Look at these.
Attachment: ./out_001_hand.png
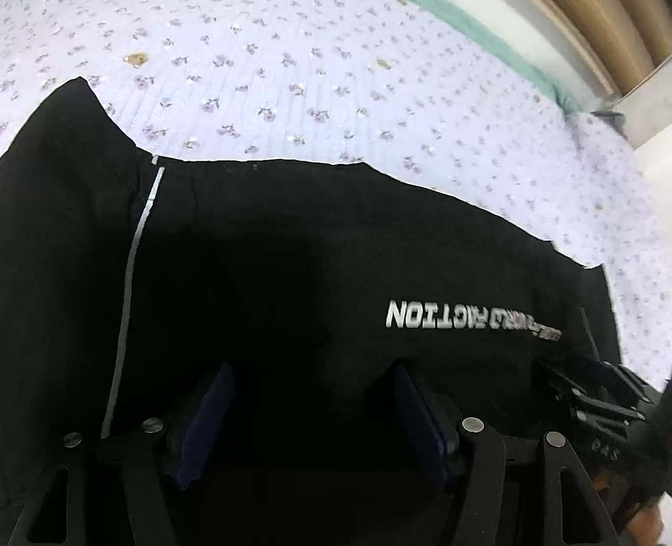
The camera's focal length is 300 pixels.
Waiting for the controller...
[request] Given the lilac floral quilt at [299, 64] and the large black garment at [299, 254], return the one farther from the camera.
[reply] The lilac floral quilt
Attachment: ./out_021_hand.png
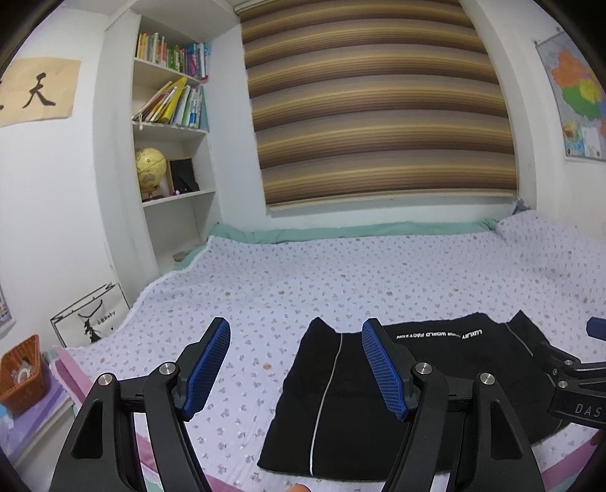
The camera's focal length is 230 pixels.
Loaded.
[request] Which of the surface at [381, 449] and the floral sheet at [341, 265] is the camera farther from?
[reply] The floral sheet at [341, 265]
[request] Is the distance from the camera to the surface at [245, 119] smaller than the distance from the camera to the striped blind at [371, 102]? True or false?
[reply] False
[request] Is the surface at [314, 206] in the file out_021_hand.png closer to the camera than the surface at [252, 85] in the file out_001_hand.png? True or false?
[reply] False
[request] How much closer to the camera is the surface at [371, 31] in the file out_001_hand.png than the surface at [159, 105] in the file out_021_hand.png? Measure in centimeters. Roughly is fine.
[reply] 71 cm
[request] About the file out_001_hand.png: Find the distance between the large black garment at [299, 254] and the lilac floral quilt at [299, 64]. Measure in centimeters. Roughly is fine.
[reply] 18 cm
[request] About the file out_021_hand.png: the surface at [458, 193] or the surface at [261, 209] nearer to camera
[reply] The surface at [458, 193]
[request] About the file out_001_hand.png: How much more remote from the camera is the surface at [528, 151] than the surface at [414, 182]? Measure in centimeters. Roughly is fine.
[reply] 12 cm
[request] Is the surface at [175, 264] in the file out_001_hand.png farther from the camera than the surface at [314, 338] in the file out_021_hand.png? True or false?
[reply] False
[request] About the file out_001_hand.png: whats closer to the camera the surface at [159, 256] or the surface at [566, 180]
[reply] The surface at [159, 256]
